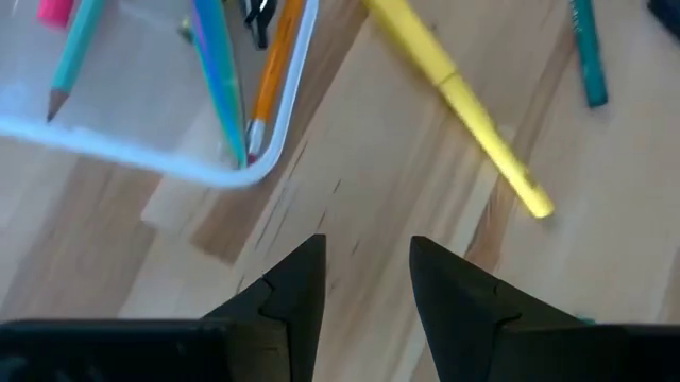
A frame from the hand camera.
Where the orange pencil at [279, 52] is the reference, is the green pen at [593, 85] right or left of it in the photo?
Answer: right
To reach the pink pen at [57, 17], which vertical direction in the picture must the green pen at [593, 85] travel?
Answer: up
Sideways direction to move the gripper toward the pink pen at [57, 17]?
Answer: left
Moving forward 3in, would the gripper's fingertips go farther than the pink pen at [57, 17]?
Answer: yes
